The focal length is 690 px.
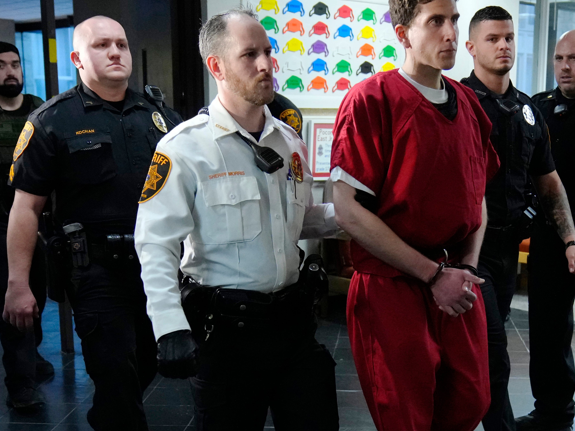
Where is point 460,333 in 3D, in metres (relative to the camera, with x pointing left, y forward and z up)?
(-0.48, 1.91, -0.33)

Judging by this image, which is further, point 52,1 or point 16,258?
point 52,1

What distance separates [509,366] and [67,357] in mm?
2763

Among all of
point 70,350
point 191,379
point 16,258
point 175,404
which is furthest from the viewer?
point 70,350

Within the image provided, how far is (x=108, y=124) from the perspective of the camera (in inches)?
97.8

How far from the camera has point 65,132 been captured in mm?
2431

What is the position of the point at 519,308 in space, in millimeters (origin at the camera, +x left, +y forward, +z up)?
(-1771, 5211, -705)

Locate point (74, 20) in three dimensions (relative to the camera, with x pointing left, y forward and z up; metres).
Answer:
(2.28, 7.46, 2.09)

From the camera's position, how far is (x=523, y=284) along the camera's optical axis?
19.3ft

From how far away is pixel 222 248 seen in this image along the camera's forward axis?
5.90 ft

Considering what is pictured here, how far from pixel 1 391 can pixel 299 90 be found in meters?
2.75

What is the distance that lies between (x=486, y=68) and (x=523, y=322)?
9.18 ft

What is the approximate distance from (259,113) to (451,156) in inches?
21.1

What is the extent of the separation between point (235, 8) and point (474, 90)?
102 cm

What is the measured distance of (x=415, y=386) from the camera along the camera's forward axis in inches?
73.1

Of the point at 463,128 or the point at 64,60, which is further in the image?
the point at 64,60

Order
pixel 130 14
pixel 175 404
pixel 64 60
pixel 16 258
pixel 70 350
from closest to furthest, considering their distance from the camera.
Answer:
1. pixel 16 258
2. pixel 175 404
3. pixel 70 350
4. pixel 130 14
5. pixel 64 60

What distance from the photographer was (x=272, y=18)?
4.72 m

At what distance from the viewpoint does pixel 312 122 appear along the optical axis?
5.08 meters

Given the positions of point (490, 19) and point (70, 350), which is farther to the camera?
point (70, 350)

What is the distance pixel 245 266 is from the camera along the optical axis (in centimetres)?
180

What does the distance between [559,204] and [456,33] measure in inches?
41.2

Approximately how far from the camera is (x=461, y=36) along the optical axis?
5.48 m
